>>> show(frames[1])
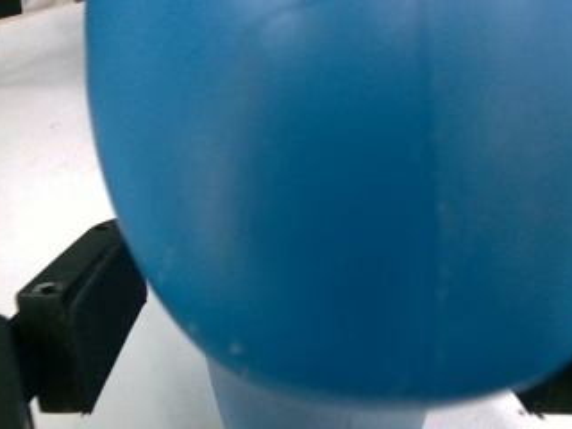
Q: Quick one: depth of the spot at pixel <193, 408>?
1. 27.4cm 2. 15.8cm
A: 2
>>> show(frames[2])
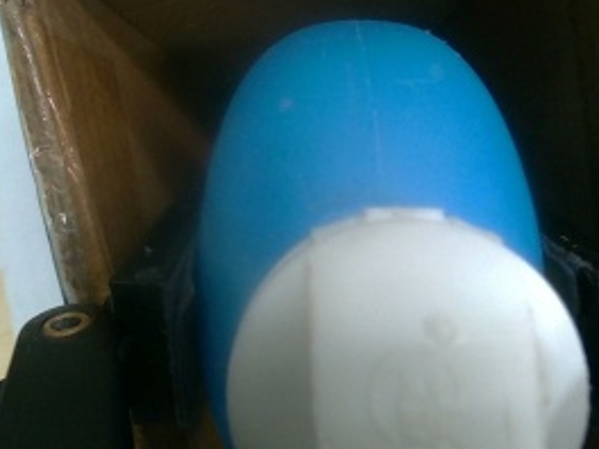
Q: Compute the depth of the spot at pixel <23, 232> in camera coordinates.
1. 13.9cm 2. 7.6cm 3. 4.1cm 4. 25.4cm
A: 4
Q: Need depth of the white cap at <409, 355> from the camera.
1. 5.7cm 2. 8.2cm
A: 1
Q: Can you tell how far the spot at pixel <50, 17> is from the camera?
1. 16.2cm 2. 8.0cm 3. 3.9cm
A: 2
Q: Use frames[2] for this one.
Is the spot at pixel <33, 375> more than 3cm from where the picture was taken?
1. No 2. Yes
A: 2
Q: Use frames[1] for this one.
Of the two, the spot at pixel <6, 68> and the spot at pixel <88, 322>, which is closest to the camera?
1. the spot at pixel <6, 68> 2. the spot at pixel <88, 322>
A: 2
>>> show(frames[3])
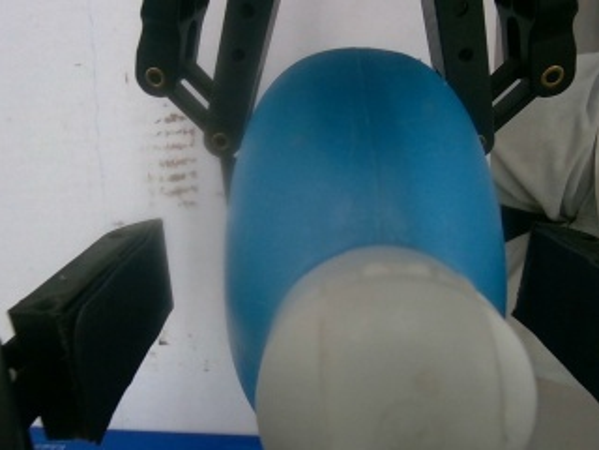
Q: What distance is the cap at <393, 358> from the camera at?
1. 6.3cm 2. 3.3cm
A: 2
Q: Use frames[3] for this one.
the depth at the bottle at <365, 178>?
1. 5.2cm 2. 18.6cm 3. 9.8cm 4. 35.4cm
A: 1
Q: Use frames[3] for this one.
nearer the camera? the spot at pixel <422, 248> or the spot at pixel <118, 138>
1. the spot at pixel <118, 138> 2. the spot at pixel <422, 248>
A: 2
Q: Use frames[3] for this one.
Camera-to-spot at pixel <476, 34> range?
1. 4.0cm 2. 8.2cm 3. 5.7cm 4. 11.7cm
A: 2
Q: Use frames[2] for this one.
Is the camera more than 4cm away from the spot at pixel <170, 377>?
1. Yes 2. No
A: 1
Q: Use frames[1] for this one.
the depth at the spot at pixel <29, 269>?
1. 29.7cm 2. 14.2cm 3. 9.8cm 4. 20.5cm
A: 4
